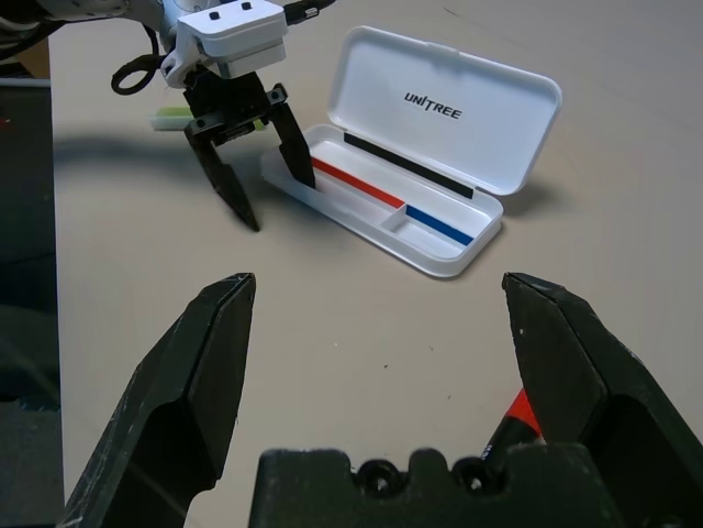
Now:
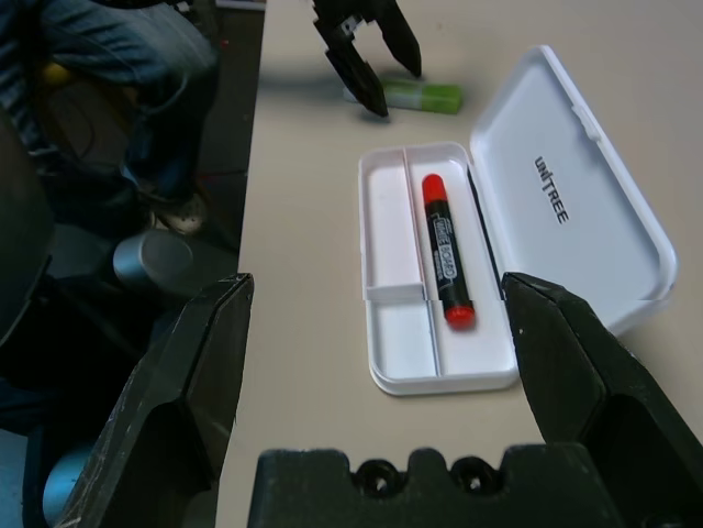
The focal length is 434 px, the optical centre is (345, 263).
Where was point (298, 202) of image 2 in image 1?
[118, 216]
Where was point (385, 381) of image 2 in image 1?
hidden
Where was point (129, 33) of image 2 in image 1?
out of view
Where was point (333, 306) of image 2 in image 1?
[173, 295]
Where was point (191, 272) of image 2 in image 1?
out of view
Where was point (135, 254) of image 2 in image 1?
out of view
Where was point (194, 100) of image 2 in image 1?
out of view
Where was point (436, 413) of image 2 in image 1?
[292, 354]
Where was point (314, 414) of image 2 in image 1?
hidden
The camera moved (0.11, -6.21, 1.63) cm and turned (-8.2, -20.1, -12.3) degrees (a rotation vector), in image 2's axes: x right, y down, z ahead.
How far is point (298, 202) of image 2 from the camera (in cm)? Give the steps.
Match in image 1: (118, 216)
Lens distortion: small
Corrected for the turn = (118, 216) rotated by (8.2, 20.1, 12.3) degrees = (303, 131)
Disparity in y = 131 - 202 = -71 px
Pixels from centre = 131 - 263 = -132 px
Depth = (focal length × move down - pixels from centre × move ahead) / disparity = (434 × (-6.21) - (-132) × 1.63) / (-71) = (-2695.14 - (-215.16)) / (-71) = -2479.98 / (-71) = 34.9 cm
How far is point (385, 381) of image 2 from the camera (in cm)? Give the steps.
Match in image 1: hidden, so can't triangulate
Depth ≈ 24.1 cm
